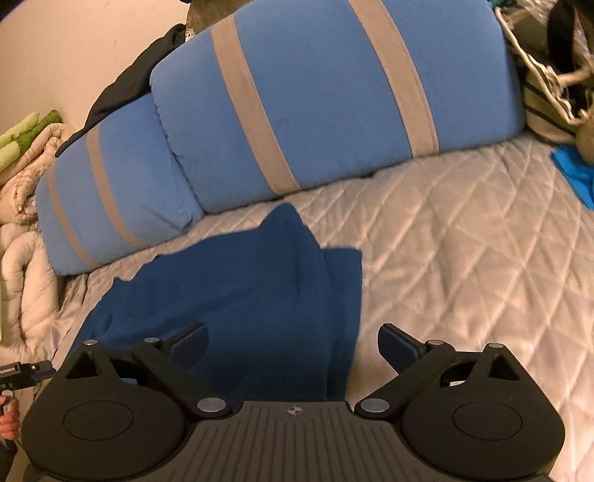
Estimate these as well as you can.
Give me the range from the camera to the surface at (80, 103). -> From the lens, the surface at (80, 103) is about 67.8 cm away.
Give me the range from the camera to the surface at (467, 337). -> From the lens, the surface at (467, 337) is about 17.6 cm away.
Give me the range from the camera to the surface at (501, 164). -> From the lens, the surface at (501, 164) is about 27.2 cm away.
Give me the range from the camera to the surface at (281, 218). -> From the lens, the surface at (281, 218) is about 36.6 cm away.
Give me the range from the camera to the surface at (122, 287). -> From the lens, the surface at (122, 287) is about 47.2 cm away.
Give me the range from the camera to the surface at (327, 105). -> From the lens, the surface at (327, 105) is about 32.5 cm away.
